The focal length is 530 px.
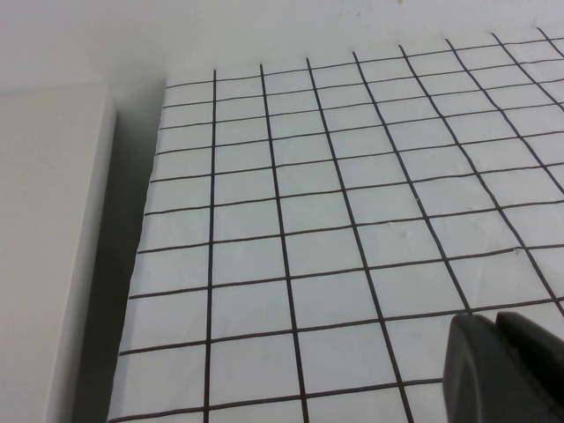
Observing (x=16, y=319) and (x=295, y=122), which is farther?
(x=295, y=122)

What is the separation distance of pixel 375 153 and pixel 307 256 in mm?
130

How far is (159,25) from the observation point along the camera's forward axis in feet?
1.770

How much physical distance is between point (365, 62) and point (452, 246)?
0.280m

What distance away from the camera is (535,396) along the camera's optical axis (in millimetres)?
78

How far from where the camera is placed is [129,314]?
329mm

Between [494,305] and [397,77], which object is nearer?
[494,305]

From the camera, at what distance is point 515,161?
412 millimetres

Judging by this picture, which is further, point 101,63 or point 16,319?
point 101,63

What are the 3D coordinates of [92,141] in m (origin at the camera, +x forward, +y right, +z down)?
(0.494, -0.172, -0.071)

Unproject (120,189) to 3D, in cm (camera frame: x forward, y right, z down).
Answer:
(65.0, -19.3, -3.5)

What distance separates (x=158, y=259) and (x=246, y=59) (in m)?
0.291

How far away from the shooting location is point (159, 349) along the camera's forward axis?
307 millimetres

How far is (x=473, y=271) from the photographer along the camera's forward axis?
332mm

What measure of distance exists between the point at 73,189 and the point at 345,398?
0.285 m

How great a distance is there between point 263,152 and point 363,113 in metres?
0.104

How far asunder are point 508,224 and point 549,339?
0.287 metres

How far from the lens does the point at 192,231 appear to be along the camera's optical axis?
0.384 meters

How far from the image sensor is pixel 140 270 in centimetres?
35.7

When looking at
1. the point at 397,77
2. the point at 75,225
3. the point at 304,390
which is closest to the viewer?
the point at 304,390

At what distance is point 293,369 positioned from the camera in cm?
29.0

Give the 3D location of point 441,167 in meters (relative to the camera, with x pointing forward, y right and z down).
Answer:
(0.415, 0.127, -0.039)

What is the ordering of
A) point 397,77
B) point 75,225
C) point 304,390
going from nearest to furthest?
1. point 304,390
2. point 75,225
3. point 397,77
